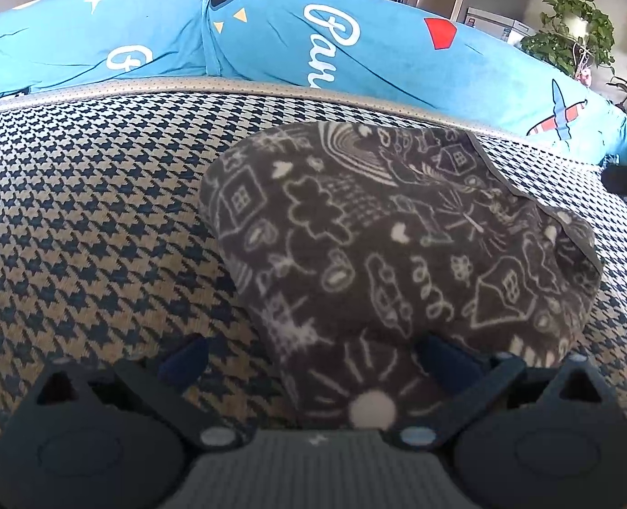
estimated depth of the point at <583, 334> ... 8.6 in
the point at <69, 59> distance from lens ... 13.8 in
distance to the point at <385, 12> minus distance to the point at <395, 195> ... 9.1 in
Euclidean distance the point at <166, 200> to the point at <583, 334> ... 14.4 in
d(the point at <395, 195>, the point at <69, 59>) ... 20.6 in
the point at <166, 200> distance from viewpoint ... 9.7 in
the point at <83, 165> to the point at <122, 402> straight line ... 10.9 in
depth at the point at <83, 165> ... 10.3 in
